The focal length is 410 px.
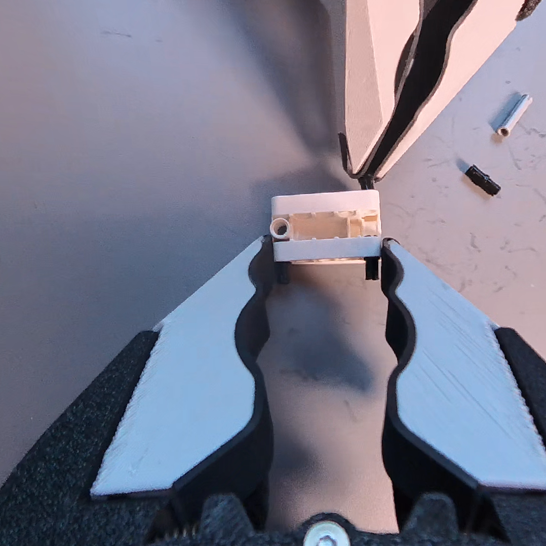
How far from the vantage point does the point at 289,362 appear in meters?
0.149

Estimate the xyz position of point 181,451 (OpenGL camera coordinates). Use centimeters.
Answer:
(-1.4, -2.9, -6.9)

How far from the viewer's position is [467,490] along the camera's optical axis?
0.058 metres

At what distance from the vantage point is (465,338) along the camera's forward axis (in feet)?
0.280

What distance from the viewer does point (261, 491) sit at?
140 millimetres

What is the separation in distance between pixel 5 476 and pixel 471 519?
0.455 feet

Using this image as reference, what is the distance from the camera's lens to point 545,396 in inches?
2.75

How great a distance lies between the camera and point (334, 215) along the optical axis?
0.146 meters

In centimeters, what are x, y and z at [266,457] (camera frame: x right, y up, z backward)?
(-0.1, -3.4, -7.5)

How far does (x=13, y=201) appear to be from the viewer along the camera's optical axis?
154mm

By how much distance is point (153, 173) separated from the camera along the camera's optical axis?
15.9 cm

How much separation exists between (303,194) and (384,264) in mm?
41

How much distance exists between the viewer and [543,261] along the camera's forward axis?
0.163m

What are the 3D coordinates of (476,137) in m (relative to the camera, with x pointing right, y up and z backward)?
(0.092, 0.060, -0.172)
